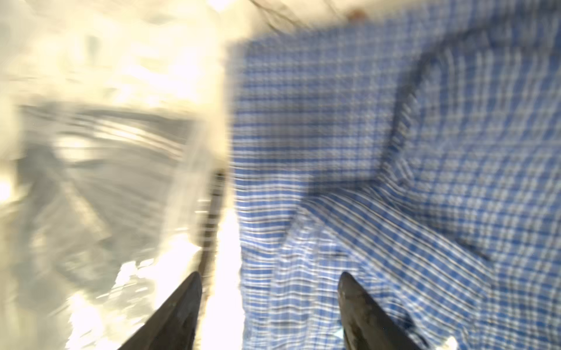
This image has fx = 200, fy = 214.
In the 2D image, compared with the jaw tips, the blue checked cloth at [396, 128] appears higher.
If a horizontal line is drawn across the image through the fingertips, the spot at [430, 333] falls below it.
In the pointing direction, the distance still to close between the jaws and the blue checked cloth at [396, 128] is 5.2 centimetres.
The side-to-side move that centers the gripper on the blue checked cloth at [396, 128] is 7.1 centimetres right.
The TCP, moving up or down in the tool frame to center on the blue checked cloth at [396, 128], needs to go 5.8 centimetres up.
